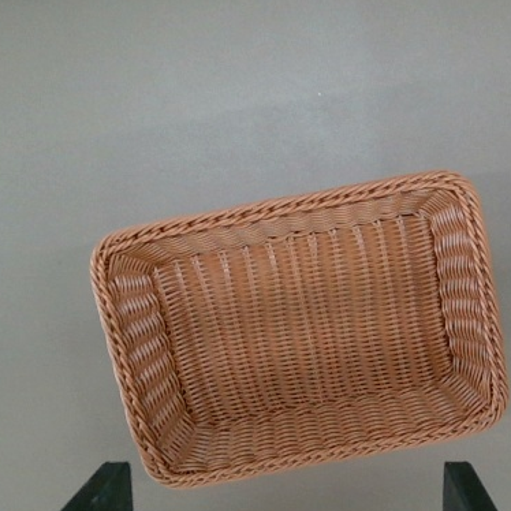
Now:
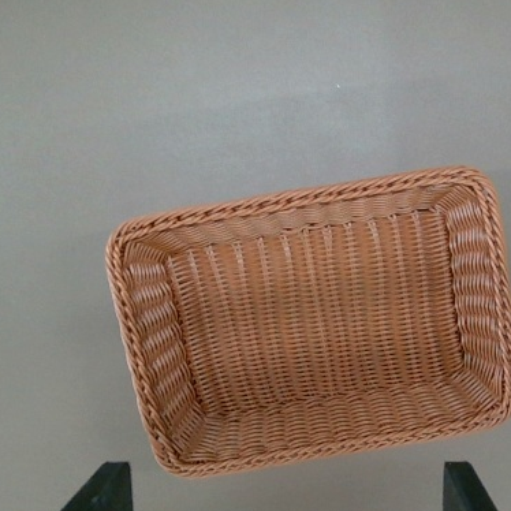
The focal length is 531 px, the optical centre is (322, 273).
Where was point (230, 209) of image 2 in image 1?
[213, 219]
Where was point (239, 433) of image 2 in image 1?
[229, 442]
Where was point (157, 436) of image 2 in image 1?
[147, 447]
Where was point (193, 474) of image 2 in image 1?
[183, 485]
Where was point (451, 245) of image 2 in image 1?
[436, 249]
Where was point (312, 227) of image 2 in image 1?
[296, 235]
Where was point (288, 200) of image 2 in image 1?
[271, 208]
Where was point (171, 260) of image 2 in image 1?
[157, 271]
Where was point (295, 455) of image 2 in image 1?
[285, 463]
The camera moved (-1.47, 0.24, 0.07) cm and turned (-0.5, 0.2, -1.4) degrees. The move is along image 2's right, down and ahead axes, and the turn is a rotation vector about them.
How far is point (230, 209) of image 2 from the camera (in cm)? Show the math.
Match in image 1: (213, 219)
Lens distortion: small
Corrected for the turn = (213, 219) rotated by (0.5, -0.2, 1.4) degrees = (212, 212)
Parallax in x = 212 − 230 = -18 px
Pixels from centre = 212 − 322 = -110 px
Depth = (focal length × move right − pixels from centre × move ahead) ÷ parallax = (531 × (-1.47) − (-110) × 0.07) ÷ (-18) = (-780.57 − (-7.7)) ÷ (-18) = -772.87 ÷ (-18) = 42.9 cm
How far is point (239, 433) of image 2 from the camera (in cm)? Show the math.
Match in image 1: (229, 442)
Lens distortion: small
Corrected for the turn = (229, 442) rotated by (0.5, -0.2, 1.4) degrees = (223, 435)
Parallax in x = 223 − 239 = -16 px
Pixels from centre = 223 − 322 = -99 px
Depth = (focal length × move right − pixels from centre × move ahead) ÷ parallax = (531 × (-1.47) − (-99) × 0.07) ÷ (-16) = (-780.57 − (-6.93)) ÷ (-16) = -773.64 ÷ (-16) = 48.4 cm
